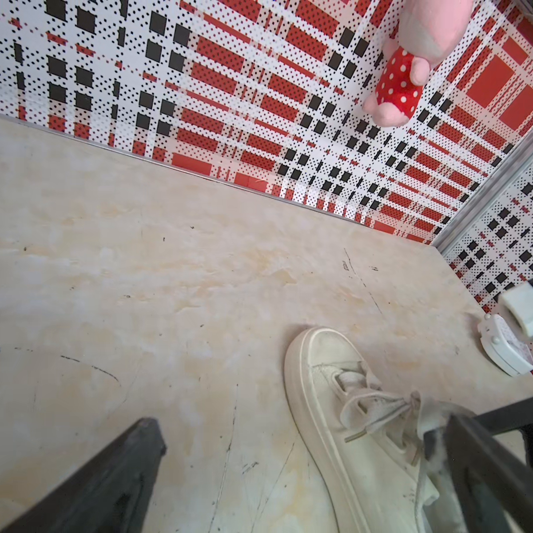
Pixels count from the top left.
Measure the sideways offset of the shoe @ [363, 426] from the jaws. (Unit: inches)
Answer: 2.0 in right
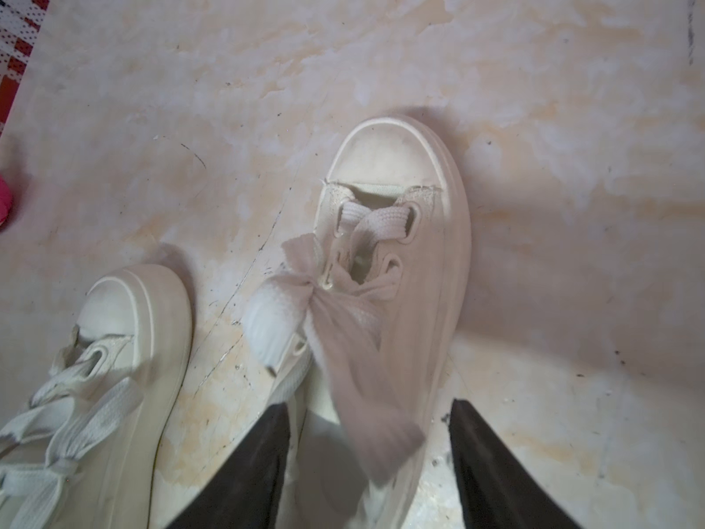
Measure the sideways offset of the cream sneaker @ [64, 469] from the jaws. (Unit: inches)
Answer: 7.2 in left
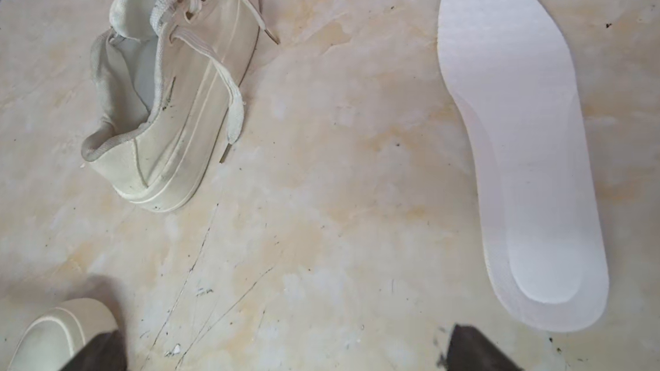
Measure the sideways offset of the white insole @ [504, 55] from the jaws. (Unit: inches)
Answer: 6.3 in right
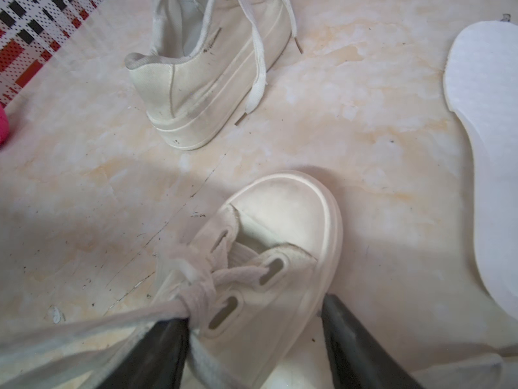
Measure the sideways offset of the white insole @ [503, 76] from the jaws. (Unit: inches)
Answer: 8.3 in right
